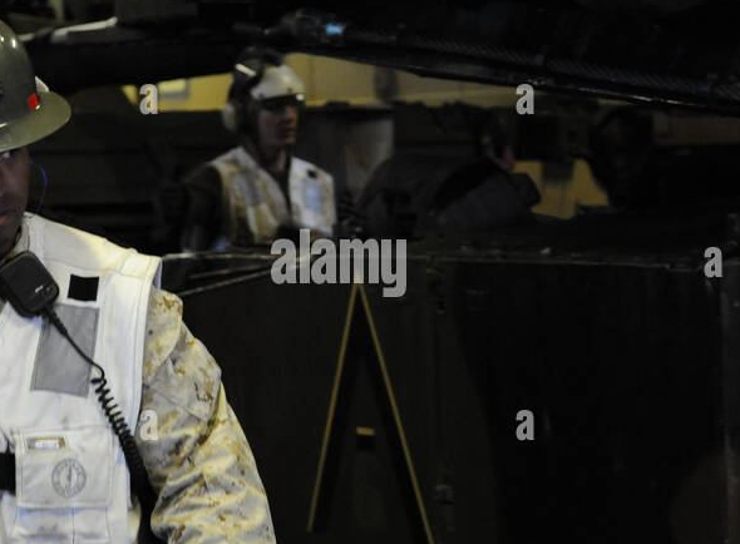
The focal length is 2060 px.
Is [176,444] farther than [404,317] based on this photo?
No

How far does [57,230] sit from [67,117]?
0.18 m

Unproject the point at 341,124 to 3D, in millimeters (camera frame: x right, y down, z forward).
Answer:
(-138, -716, 10051)

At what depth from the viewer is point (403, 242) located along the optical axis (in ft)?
18.3

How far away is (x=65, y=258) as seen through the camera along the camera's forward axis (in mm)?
3155

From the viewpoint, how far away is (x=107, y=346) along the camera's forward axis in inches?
121

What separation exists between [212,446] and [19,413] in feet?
0.97

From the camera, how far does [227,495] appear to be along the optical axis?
10.1 ft

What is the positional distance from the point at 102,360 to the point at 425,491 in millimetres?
2454

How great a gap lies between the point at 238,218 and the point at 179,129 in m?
2.46

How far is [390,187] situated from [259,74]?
72.4 inches

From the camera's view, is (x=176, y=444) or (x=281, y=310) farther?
(x=281, y=310)

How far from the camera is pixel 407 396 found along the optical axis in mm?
5457

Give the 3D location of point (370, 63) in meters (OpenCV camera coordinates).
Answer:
(0.00, -0.59, 5.87)

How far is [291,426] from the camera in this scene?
19.3 feet

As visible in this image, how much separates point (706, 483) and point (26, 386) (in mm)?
1929

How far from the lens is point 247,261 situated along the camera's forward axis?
6.03 m

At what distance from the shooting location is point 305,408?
582cm

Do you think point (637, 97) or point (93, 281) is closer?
point (93, 281)

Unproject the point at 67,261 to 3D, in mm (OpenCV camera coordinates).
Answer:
(-464, -16, 3151)

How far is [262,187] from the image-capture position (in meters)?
7.77
